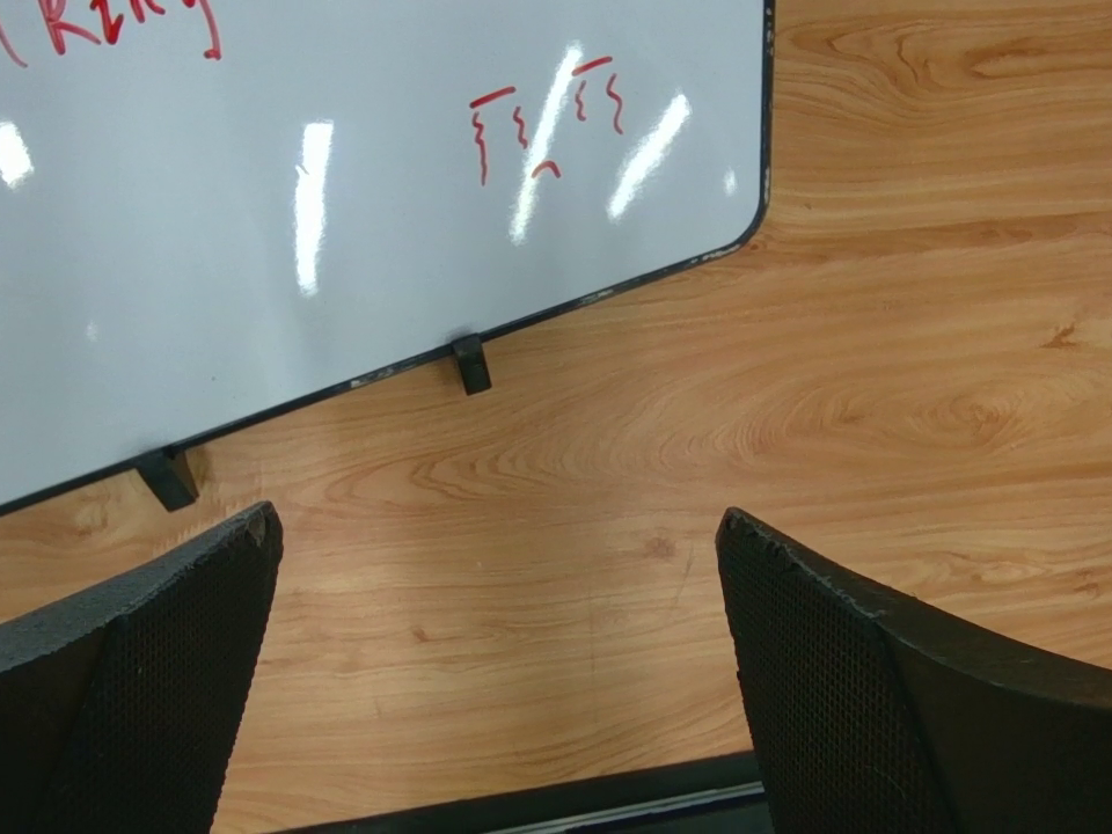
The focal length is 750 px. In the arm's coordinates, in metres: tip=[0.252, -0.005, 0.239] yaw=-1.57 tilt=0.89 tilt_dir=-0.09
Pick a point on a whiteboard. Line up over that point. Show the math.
Whiteboard: at (132, 218)
Going straight down, the gripper lands at: (443, 467)
Offset right in the picture ≈ -0.121 m
Offset up in the picture ≈ 0.094 m
Picture right, in the arm's axes = (cos(yaw), sin(yaw)) = (cos(-1.57), sin(-1.57)) = (0.001, -1.000)
Picture up, in the arm's axes = (-sin(yaw), cos(yaw)) = (1.000, 0.001)
Move = offset right × picture right + offset up × picture up = -0.121 × (0.001, -1.000) + 0.094 × (1.000, 0.001) = (0.094, 0.121) m
Target = tip + move = (0.252, -0.005) + (0.094, 0.121) = (0.346, 0.116) m
Distance to move = √(0.094² + 0.121²) = 0.153 m
Lined up before the move (within 0.02 m)? 0.153 ≥ 0.02, so no
